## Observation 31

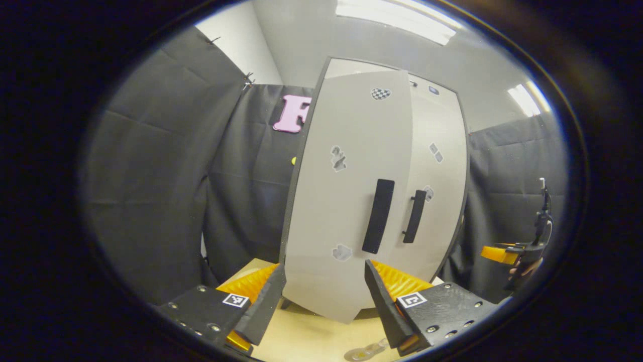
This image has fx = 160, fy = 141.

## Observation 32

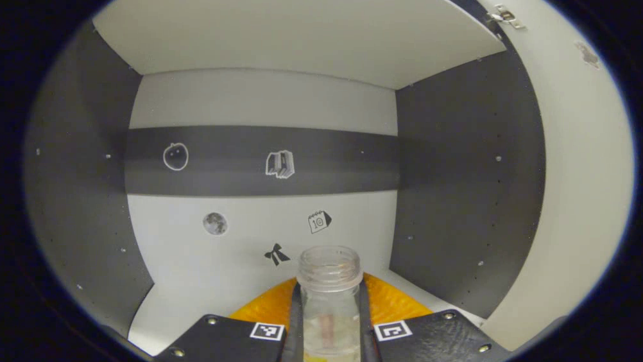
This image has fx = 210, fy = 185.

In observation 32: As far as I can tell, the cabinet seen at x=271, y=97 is 29.7 centimeters from the camera.
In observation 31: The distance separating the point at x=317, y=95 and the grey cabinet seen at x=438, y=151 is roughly 40.2 centimeters.
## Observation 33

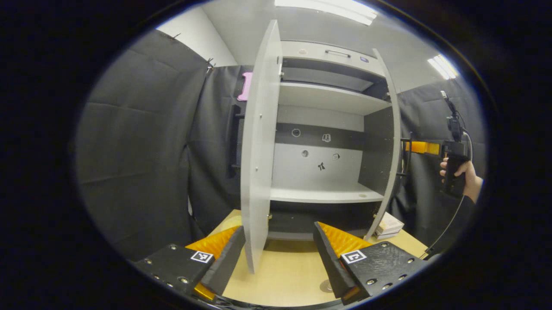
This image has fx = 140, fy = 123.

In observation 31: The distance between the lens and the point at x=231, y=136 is 88.7 centimeters.
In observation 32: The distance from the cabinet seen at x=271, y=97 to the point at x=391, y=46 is 20.5 centimeters.
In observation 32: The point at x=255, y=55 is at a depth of 24.3 centimeters.
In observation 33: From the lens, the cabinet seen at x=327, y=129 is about 69.2 centimeters away.
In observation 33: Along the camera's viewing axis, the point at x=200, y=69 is 84.8 centimeters out.
